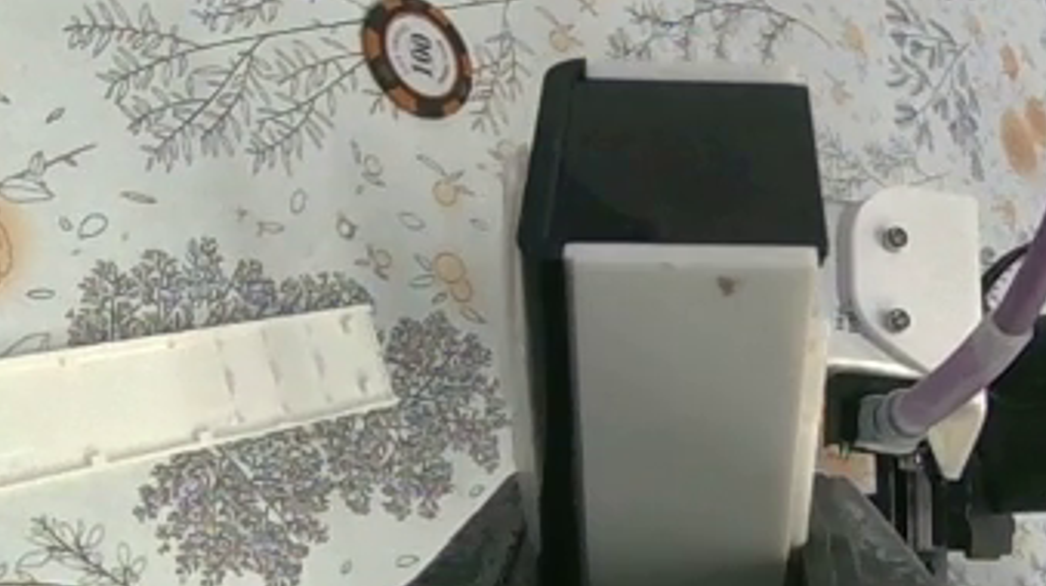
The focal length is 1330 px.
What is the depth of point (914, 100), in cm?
66.2
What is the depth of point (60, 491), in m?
0.295
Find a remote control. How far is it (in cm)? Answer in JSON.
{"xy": [689, 513], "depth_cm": 11.0}
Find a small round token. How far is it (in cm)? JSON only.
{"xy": [415, 53], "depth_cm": 40.7}
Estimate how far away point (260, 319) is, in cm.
34.3
